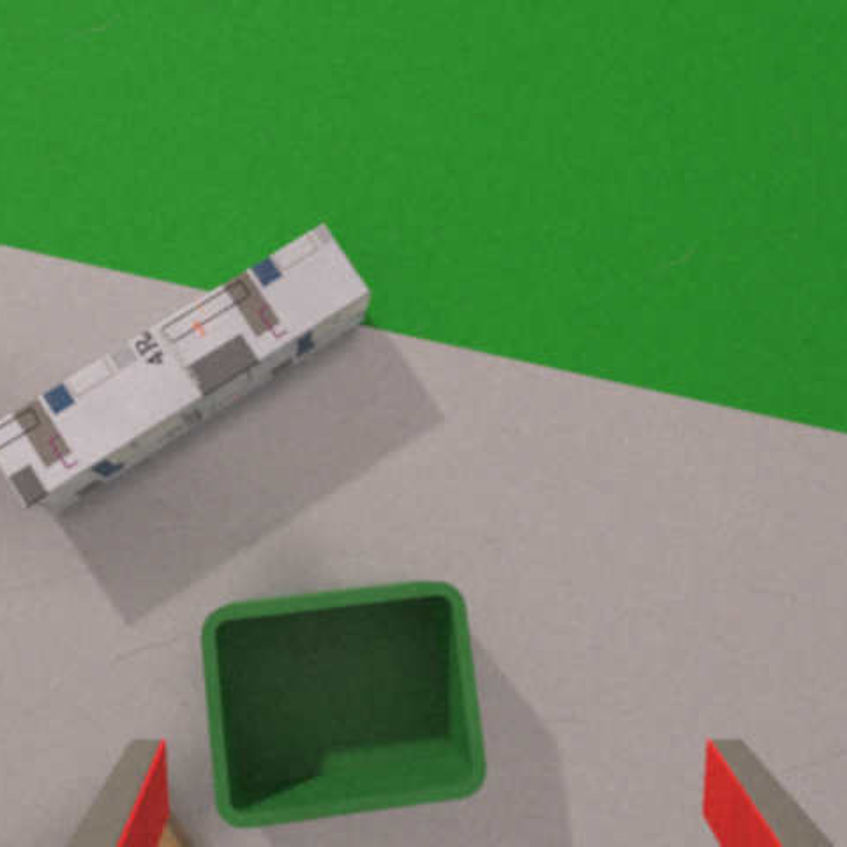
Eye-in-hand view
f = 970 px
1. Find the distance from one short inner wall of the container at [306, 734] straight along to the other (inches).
2.9
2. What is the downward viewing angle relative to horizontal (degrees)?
78
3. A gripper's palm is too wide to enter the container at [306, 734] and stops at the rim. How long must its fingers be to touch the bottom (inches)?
1.7
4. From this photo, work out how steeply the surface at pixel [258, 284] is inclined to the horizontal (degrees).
0
